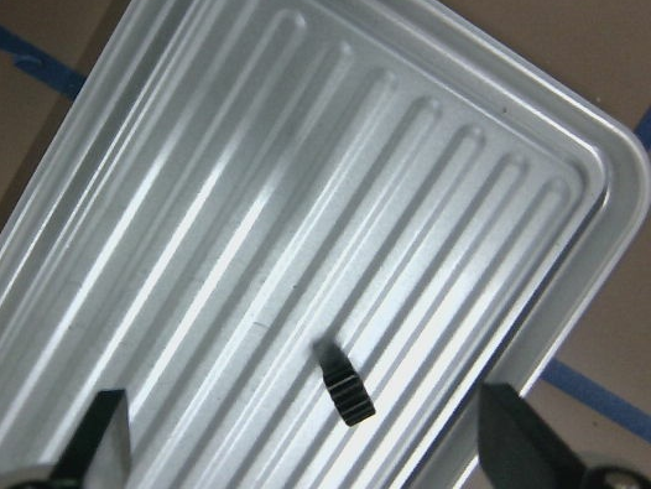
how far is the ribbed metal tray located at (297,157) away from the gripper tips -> 0.088 metres
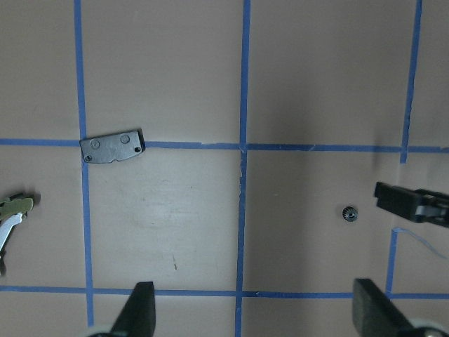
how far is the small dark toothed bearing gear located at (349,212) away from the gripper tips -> 0.383 metres
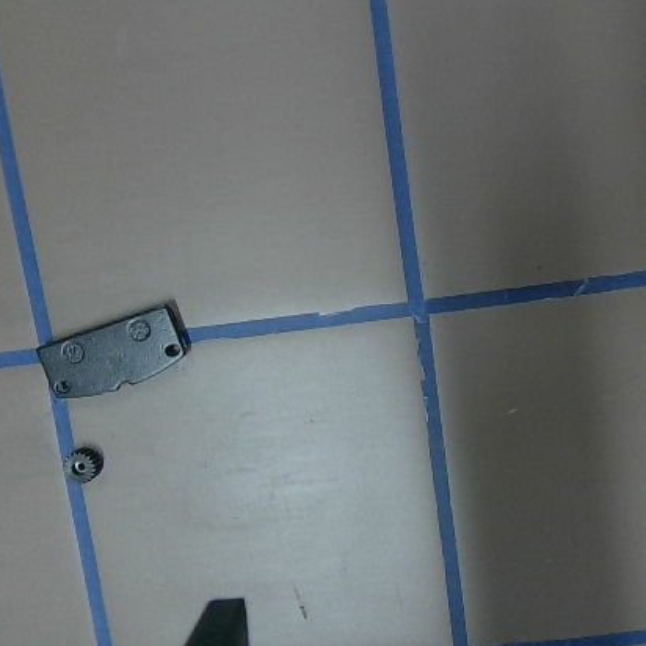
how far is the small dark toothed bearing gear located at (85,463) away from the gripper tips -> 0.382 metres
